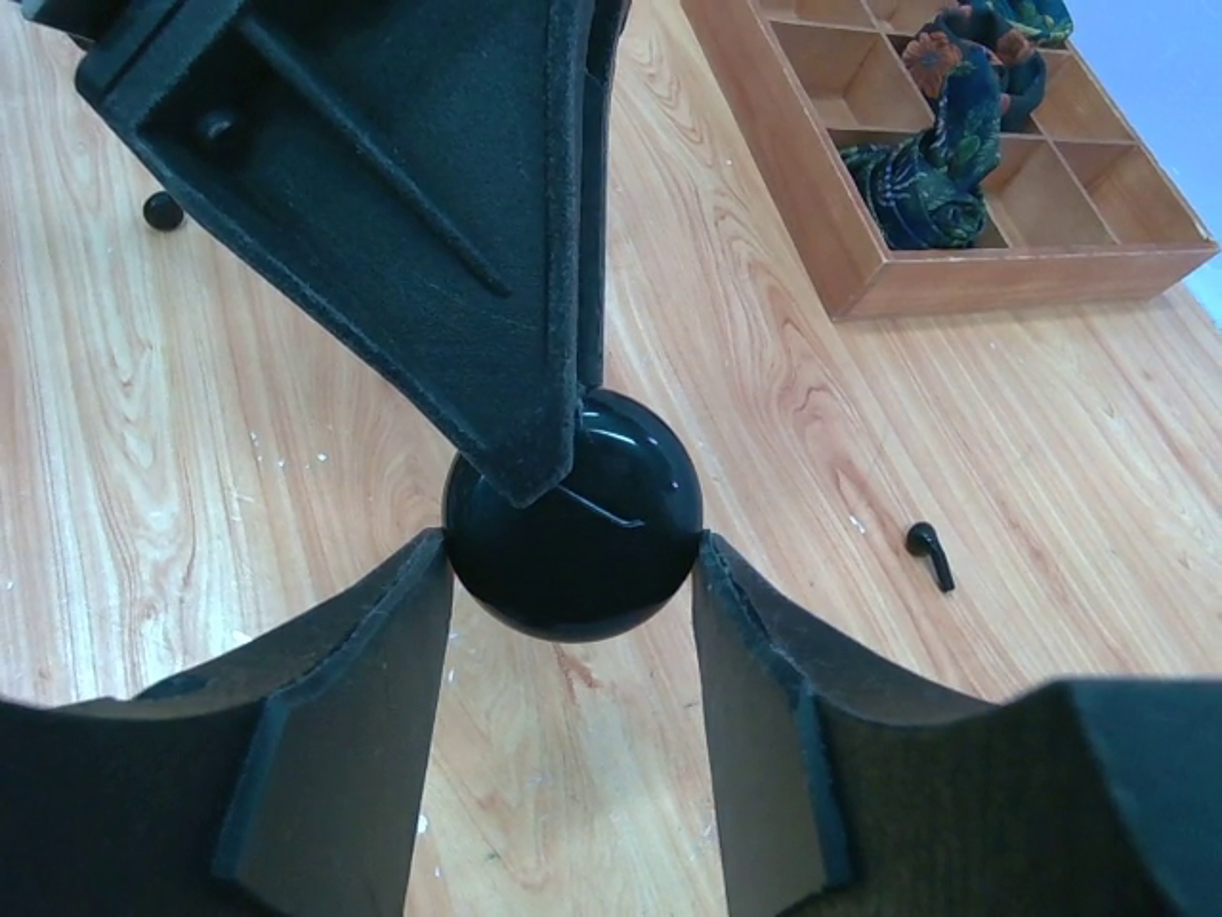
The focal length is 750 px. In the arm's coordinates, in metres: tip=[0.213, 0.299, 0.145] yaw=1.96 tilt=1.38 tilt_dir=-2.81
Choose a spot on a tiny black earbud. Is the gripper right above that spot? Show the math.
Tiny black earbud: at (923, 543)
Spot straight below the gripper: (573, 551)
Gap right in the picture ≈ 0.193 m
Gap up in the picture ≈ 0.072 m
Picture right, in the arm's axes = (cos(yaw), sin(yaw)) = (cos(1.96), sin(1.96)) = (-0.379, 0.925)
Picture up, in the arm's axes = (-sin(yaw), cos(yaw)) = (-0.925, -0.379)
Move = gap right × picture right + gap up × picture up = 0.193 × (-0.379, 0.925) + 0.072 × (-0.925, -0.379) = (-0.140, 0.151) m
New position = tip + move = (0.213, 0.299) + (-0.140, 0.151) = (0.073, 0.450) m
Distance to move = √((-0.140)² + 0.151²) = 0.206 m
Lined up (within 0.02 m)? 0.206 ≥ 0.02, so no
